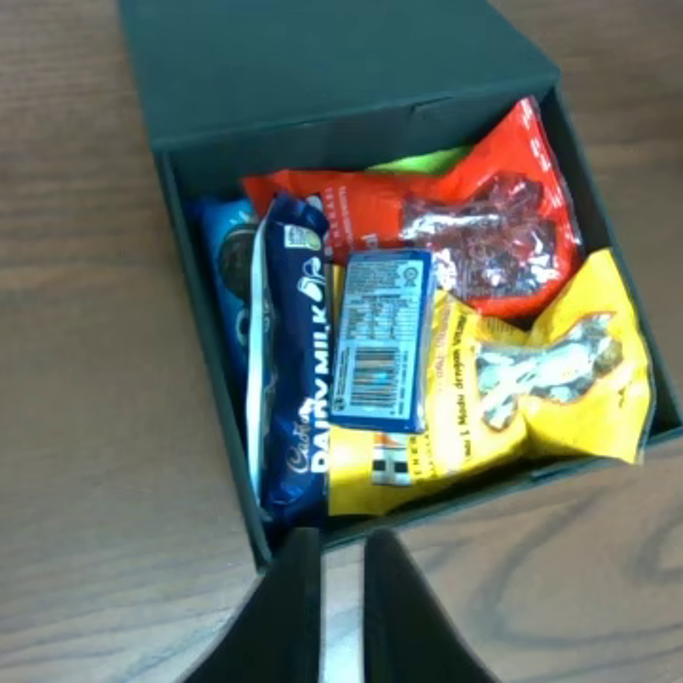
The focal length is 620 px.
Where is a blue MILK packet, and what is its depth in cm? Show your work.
Location: (289, 323)
Edge pixels: (288, 196), (288, 526)
Span in the image = 526 - 196 = 330 px
True span ≈ 14.6 cm
Distance = focal length × true span / span in the image = 620 × 14.6 / 330 = 27.4 cm
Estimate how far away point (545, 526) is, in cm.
33.5
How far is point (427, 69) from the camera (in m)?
0.301
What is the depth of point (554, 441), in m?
0.282
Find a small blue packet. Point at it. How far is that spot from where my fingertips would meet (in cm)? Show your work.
Where the fingertips would meet: at (332, 561), depth ≈ 9.5 cm
Small blue packet: at (378, 397), depth ≈ 25.0 cm
Ahead = object depth - fingertip depth = 25.0 - 9.5 = 15.5 cm
Right of the fingertips ≈ 1.7 cm
Down from the fingertips ≈ -1.2 cm
Straight-line distance = √(ahead² + right² + down²) = √(15.5² + 1.7² + (-1.2)²) = 15.6 cm
